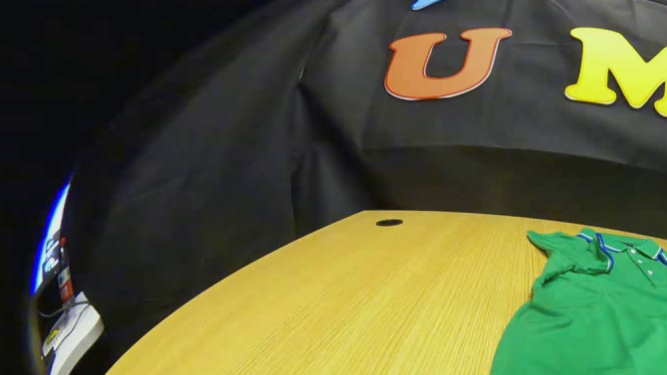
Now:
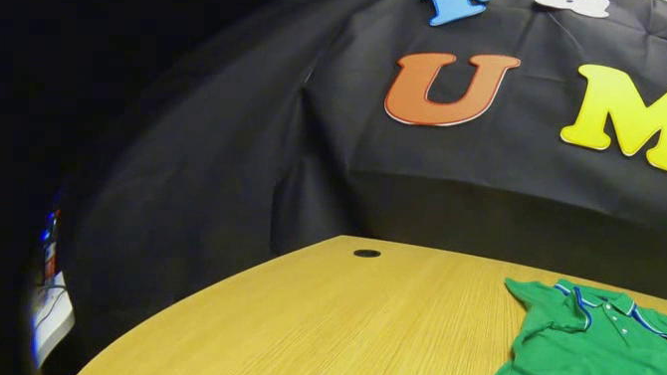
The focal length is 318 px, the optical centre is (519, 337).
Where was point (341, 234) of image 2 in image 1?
[363, 209]
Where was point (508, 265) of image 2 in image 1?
[530, 220]
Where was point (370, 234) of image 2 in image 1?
[392, 206]
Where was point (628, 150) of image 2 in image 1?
[636, 103]
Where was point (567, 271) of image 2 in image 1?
[591, 222]
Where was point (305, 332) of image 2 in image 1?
[329, 295]
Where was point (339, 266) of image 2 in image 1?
[361, 236]
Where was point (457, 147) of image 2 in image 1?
[465, 115]
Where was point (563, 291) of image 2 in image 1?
[586, 239]
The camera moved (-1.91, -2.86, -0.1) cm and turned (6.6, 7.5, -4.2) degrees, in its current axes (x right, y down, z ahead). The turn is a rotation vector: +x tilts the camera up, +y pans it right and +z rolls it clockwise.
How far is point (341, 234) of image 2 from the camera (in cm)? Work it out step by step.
Match in image 1: (363, 209)
Lens distortion: too large to triangulate
Depth by eye ≈ 66.0 cm
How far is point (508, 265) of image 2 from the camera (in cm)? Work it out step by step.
Match in image 1: (530, 220)
Lens distortion: too large to triangulate
Depth by eye ≈ 67.5 cm
